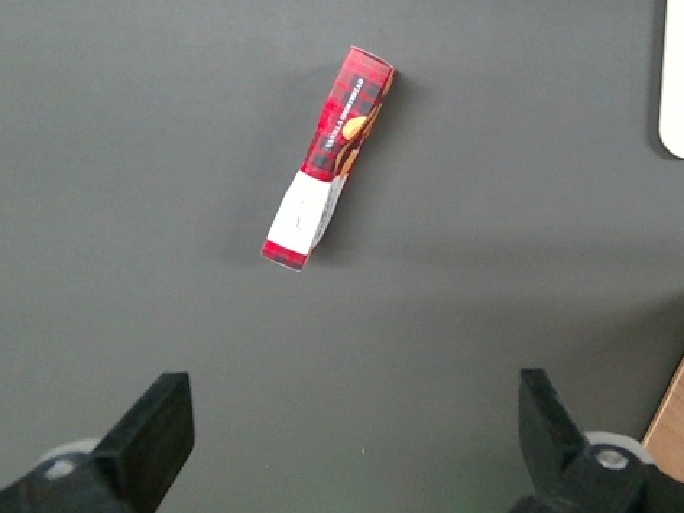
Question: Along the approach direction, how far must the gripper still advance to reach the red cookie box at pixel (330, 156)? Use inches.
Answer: 13.7 inches.

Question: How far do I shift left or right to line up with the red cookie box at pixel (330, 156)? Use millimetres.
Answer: Left 42 millimetres.

